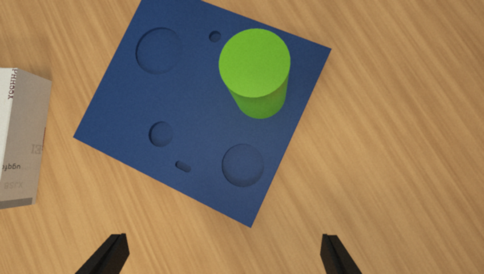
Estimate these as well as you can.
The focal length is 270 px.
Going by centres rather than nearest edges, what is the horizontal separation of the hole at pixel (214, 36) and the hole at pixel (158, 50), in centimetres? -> 5.1
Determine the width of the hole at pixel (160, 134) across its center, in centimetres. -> 2.2
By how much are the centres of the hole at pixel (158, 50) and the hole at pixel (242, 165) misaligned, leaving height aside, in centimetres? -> 12.3
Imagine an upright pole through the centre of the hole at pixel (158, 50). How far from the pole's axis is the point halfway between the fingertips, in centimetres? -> 15.5
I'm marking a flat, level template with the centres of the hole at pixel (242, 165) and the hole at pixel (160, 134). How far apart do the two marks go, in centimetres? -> 7.4
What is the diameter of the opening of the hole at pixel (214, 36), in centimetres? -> 1.1
